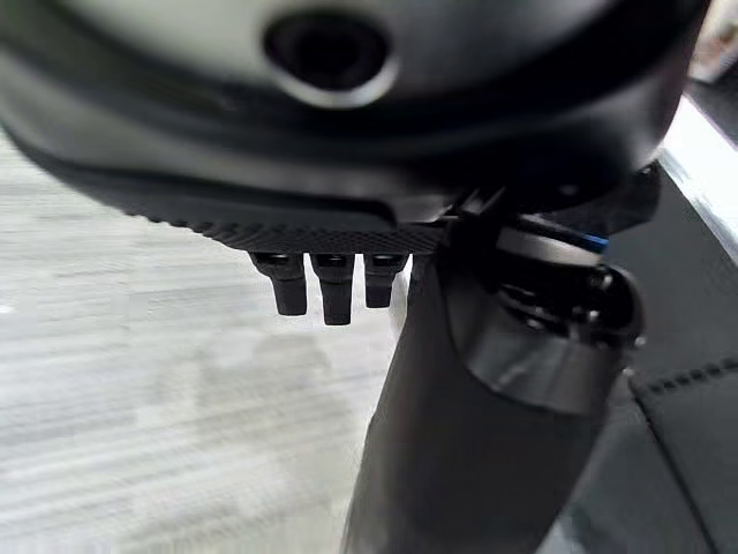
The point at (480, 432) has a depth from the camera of 0.067 m.
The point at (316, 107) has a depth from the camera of 0.049 m.
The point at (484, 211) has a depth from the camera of 0.066 m.
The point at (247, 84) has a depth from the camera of 0.047 m.
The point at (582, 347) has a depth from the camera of 0.057 m.
